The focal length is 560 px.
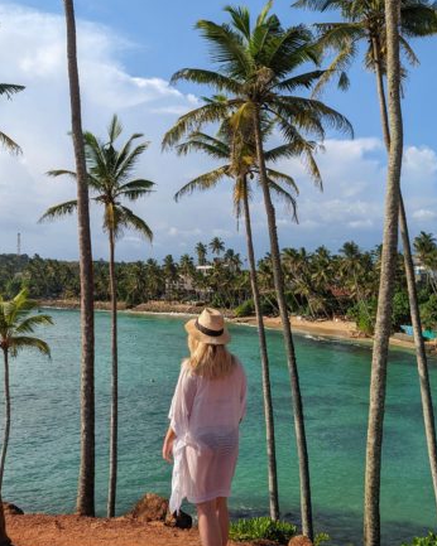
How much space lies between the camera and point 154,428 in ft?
104

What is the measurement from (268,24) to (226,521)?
40.5 feet

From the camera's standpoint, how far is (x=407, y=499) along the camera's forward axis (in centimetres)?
2143

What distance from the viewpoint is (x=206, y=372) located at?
4.36m

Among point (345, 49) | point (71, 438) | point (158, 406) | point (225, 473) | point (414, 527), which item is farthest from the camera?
point (158, 406)

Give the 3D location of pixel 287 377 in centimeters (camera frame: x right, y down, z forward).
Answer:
(589, 901, 4855)

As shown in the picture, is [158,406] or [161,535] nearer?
[161,535]

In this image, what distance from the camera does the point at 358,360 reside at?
59.0 meters

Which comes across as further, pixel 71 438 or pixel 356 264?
pixel 356 264

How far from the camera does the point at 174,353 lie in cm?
6351

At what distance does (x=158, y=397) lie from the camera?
40.2 metres

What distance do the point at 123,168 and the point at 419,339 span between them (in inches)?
389

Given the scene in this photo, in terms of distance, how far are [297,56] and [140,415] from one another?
2629 centimetres

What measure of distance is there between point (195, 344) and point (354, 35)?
11.3 metres

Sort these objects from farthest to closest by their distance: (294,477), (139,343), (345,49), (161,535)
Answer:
1. (139,343)
2. (294,477)
3. (345,49)
4. (161,535)

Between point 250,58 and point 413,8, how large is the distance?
151 inches

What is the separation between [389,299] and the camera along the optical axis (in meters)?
9.97

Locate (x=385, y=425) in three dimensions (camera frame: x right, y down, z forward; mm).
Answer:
(9852, 9015, 33556)

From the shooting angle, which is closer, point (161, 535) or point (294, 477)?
point (161, 535)

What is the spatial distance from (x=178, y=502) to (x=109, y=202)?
1410cm

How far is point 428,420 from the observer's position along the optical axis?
12.7m

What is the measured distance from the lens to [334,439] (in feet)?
98.7

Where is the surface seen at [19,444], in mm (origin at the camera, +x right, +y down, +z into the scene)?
(-9946, 8586, 27768)
